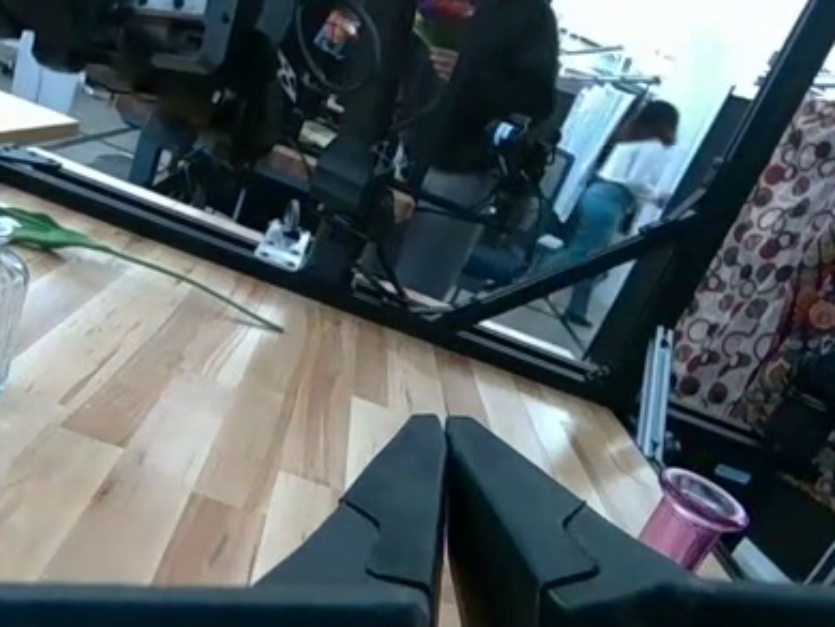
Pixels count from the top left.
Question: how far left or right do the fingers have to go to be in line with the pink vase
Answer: right 10.5 centimetres

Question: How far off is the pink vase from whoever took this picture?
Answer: 25.6 centimetres

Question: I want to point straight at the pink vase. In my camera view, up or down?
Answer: down

